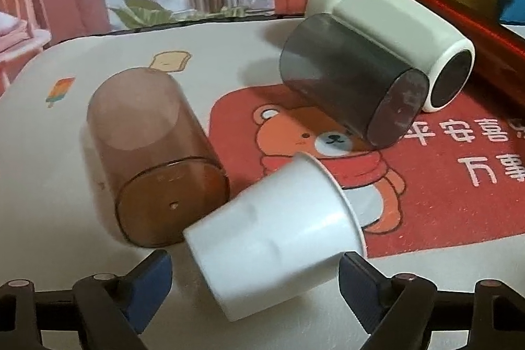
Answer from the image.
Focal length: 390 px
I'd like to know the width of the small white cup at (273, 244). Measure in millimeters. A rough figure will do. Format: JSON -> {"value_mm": 66}
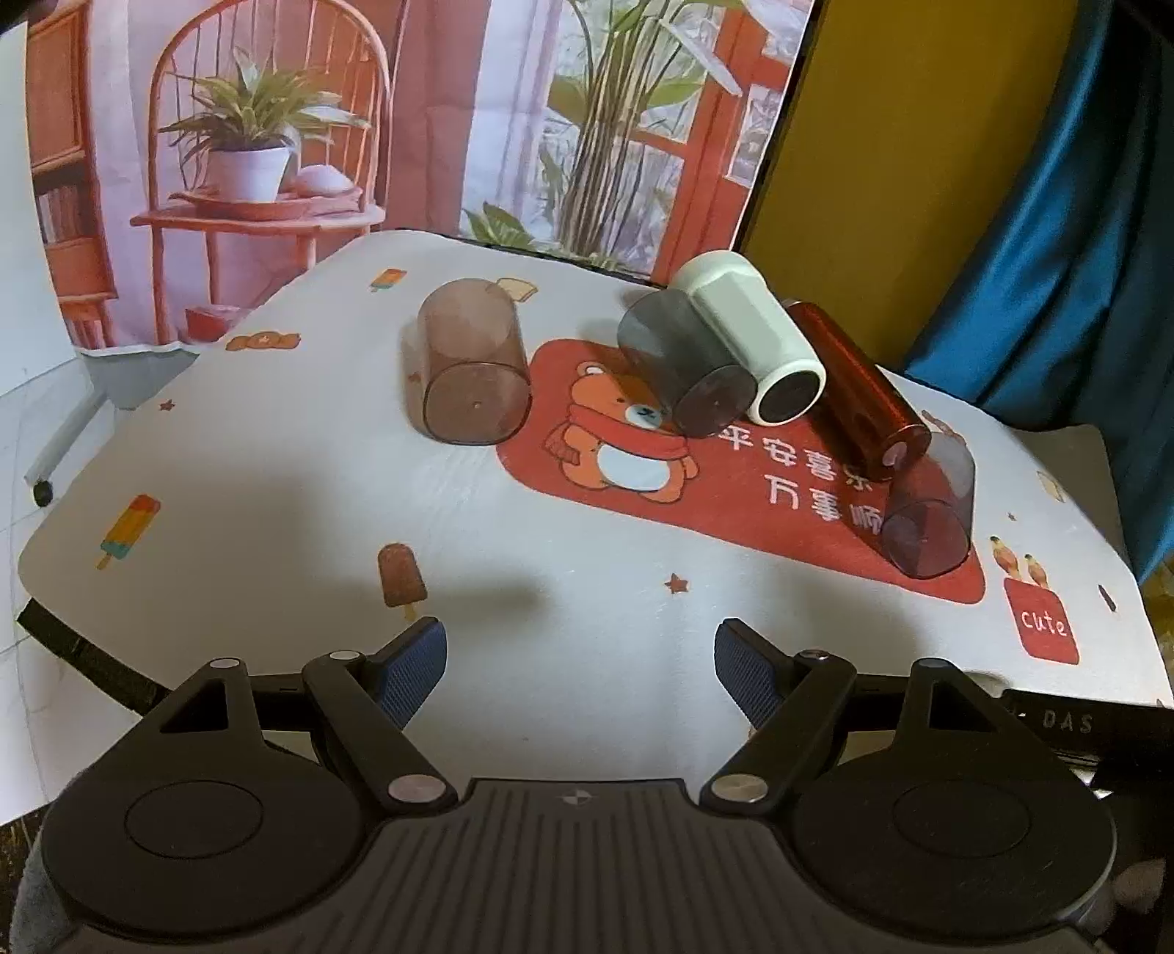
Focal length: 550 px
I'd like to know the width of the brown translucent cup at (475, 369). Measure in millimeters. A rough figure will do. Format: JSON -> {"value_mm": 57}
